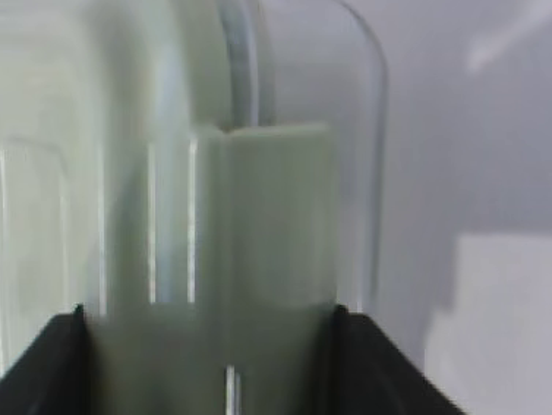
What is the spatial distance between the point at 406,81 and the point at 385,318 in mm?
54

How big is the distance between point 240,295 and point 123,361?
22mm

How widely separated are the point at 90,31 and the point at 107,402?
0.06 metres

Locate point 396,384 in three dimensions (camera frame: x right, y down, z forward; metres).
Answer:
(0.015, 0.022, 0.093)

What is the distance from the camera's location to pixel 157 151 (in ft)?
0.33

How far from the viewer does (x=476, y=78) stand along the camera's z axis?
5.54 inches

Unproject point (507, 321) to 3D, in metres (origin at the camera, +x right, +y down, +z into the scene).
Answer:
(0.045, 0.022, 0.145)

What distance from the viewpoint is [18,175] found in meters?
0.14

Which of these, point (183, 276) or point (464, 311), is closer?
point (183, 276)

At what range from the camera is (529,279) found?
0.14 metres

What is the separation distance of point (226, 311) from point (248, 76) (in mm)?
33

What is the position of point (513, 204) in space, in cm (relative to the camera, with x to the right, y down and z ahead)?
(4.4, -0.1, 14.0)

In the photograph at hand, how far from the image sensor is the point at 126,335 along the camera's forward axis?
107 mm

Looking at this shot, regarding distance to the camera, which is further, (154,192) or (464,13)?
(464,13)

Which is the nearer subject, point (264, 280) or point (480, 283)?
point (264, 280)

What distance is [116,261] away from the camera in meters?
0.11

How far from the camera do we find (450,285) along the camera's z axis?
0.15m

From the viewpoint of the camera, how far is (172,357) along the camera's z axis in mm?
104

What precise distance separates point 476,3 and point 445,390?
0.261 ft

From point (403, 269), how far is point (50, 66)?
0.284ft

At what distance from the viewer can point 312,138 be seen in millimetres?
105
